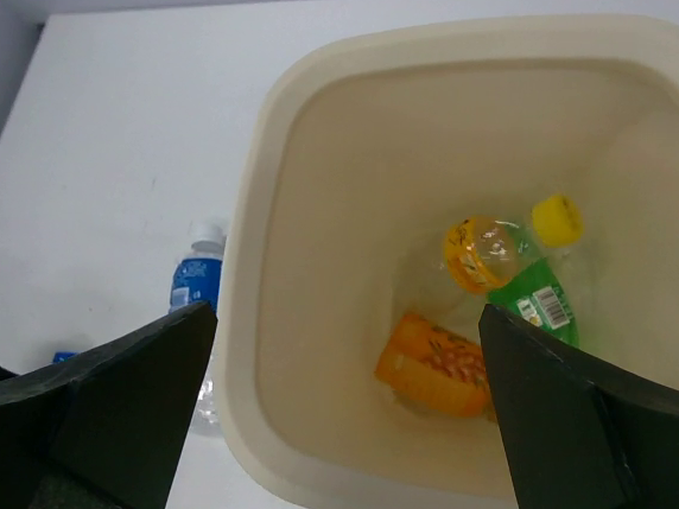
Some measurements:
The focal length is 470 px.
The camera sees the spot at pixel (638,227) at a depth of 0.24 meters.
When the spot at pixel (445,164) and the spot at pixel (408,296) are compared by camera distance, the farther is the spot at pixel (408,296).
A string stretched from the spot at pixel (458,166) to the spot at pixel (641,228) would measure 0.11 meters.
The z-distance from the camera to the spot at pixel (641,228) is 0.23 meters.
The spot at pixel (489,161) sits 0.29 meters from the camera.
The estimated distance from the spot at pixel (445,164) to the spot at pixel (397,72) is 0.09 meters.
